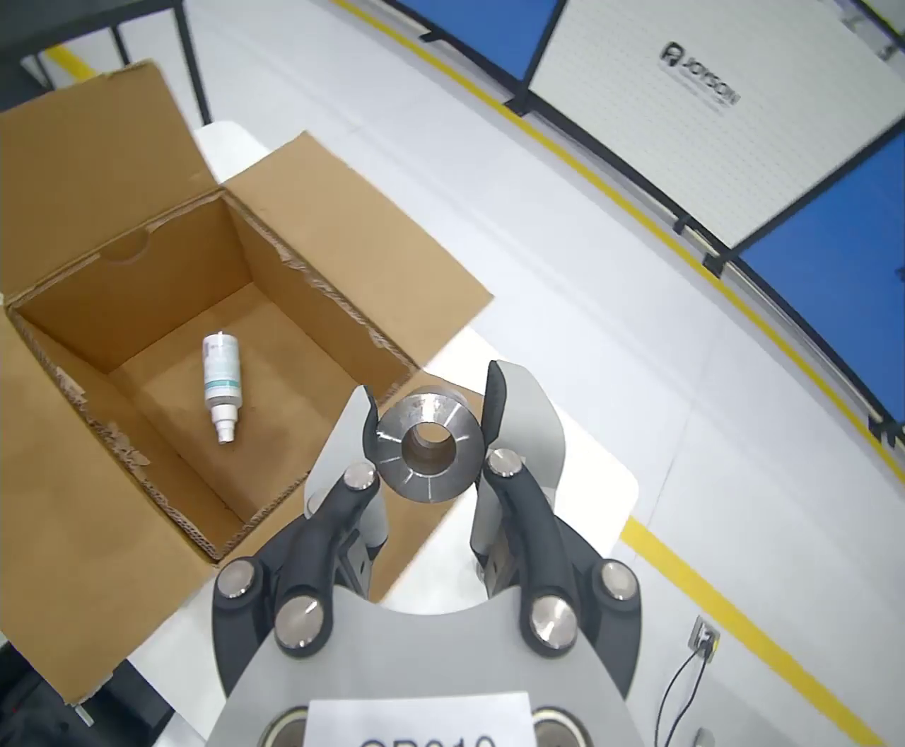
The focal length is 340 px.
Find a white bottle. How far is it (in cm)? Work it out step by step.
Position in the image: (218, 349)
Edges: (218, 332), (226, 442)
Apparent span = √((226 - 218)² + (442 - 332)²) = 110 px
Real span ≈ 13.1 cm
Depth = focal length × real span / apparent span = 340 × 13.1 / 110 = 40.5 cm
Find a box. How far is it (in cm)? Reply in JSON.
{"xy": [127, 255], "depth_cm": 32.6}
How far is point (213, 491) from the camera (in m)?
0.373
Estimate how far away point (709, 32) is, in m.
1.356
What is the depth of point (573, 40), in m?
1.704
